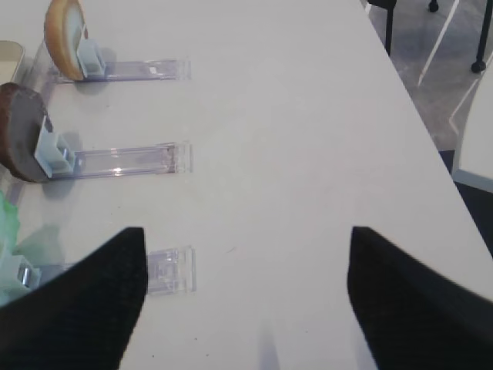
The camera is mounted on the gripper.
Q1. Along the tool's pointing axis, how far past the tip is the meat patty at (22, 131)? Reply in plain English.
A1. To be level with the meat patty at (22, 131), the gripper must still advance 8.6 in.

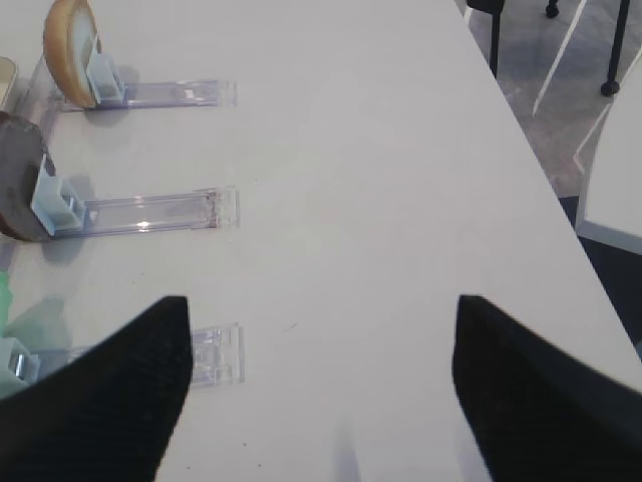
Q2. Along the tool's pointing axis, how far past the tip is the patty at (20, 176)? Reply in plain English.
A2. To be level with the patty at (20, 176), the gripper must still advance 8.7 in.

